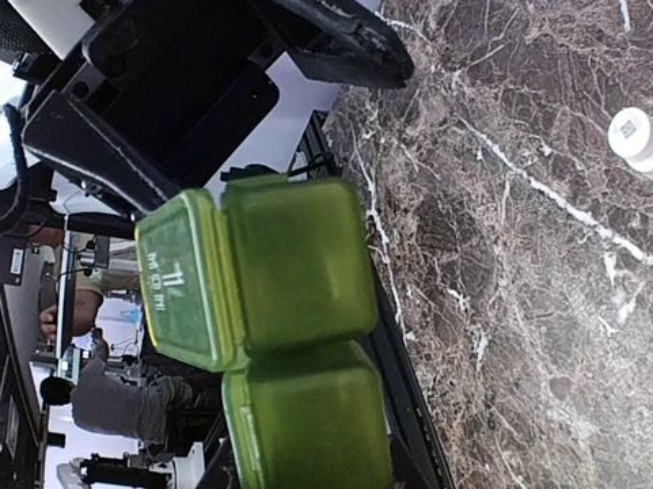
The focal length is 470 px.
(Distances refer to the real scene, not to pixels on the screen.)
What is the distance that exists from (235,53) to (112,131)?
2.46 inches

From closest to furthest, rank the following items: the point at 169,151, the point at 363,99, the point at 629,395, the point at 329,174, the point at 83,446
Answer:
the point at 169,151 < the point at 629,395 < the point at 363,99 < the point at 329,174 < the point at 83,446

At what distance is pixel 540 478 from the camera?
10.17 inches

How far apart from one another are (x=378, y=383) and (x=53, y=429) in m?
3.634

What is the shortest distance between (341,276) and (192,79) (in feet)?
0.361

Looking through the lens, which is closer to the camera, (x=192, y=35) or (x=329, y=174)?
(x=192, y=35)

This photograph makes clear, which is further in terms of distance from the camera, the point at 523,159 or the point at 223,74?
the point at 523,159

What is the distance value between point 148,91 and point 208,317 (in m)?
0.105

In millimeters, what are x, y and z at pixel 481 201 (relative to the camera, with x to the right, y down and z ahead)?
(122, -33, 354)

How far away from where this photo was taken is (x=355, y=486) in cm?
7.0

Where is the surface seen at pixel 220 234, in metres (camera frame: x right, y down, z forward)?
(-0.016, -0.001, 0.068)

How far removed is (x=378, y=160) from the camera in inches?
20.17

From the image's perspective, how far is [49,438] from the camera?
2754 millimetres

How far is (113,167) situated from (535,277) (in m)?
0.273

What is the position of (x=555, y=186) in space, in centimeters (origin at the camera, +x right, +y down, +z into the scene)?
(15.5, -3.7, 28.7)

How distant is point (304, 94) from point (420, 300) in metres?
0.414

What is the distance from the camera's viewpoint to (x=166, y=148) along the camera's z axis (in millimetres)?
158

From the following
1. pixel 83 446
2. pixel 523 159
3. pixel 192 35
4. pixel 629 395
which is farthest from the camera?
pixel 83 446

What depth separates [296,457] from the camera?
6.8 cm

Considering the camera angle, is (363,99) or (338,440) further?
(363,99)

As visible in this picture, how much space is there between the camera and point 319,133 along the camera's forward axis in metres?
0.675

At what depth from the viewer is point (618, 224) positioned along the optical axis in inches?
9.41

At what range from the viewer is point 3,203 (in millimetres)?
387
